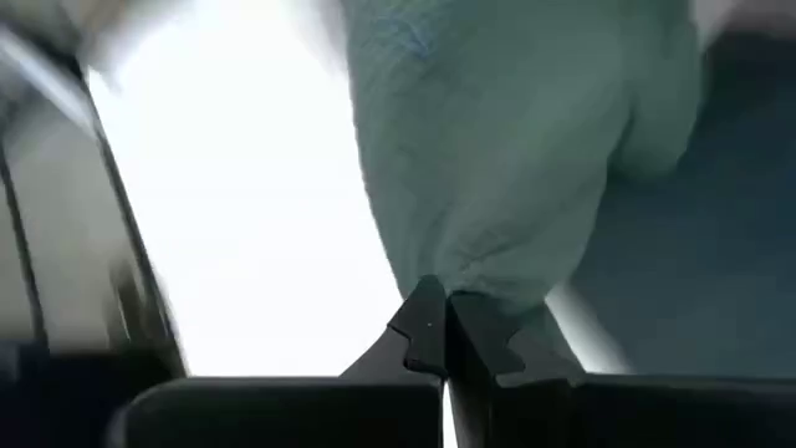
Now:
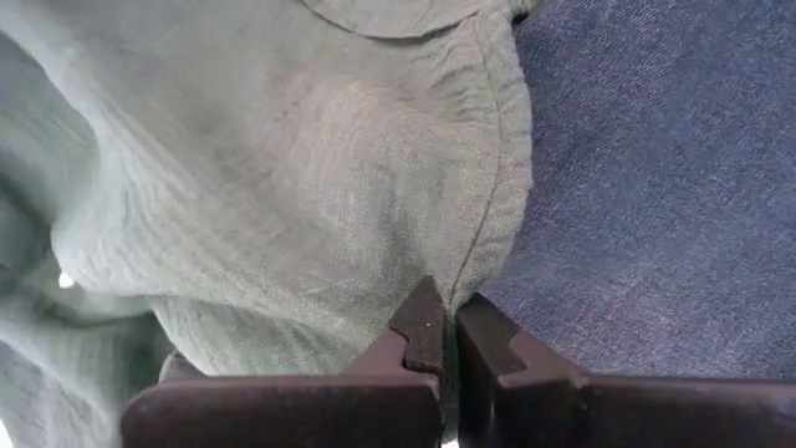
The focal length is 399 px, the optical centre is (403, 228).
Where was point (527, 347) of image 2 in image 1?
on the gripper
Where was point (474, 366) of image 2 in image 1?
on the gripper
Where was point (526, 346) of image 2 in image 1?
on the gripper
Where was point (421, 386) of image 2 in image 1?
on the gripper
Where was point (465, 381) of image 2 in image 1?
on the gripper
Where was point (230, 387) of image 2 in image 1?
on the gripper
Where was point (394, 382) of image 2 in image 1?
on the gripper
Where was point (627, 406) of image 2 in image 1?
on the gripper
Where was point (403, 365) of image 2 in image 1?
on the gripper
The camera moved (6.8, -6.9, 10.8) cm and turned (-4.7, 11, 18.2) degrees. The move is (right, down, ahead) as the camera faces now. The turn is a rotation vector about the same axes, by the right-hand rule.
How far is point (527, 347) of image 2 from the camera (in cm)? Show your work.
Same point in image 1: it moves with the camera, so can't triangulate
Estimated depth: about 6.6 cm
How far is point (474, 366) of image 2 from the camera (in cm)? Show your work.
Same point in image 1: it moves with the camera, so can't triangulate
Estimated depth: about 6.9 cm
